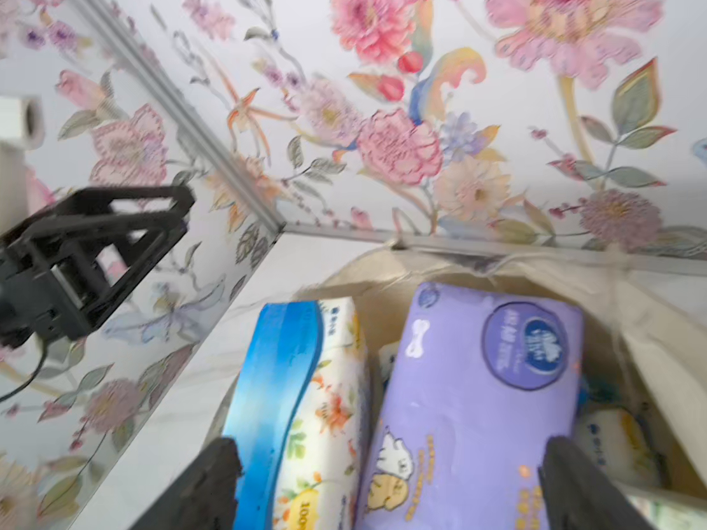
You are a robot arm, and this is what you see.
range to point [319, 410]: 23.7 centimeters
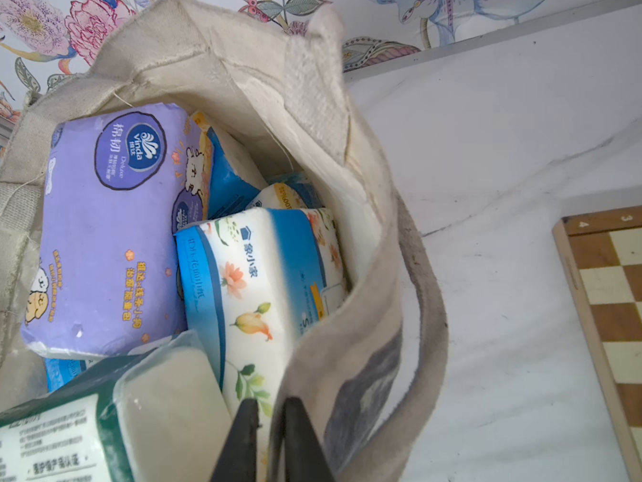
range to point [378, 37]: 44.9 centimeters
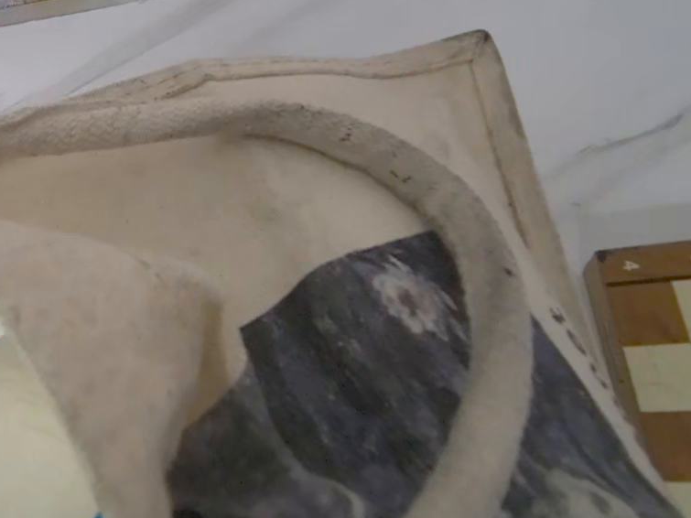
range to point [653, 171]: 37.8 centimeters
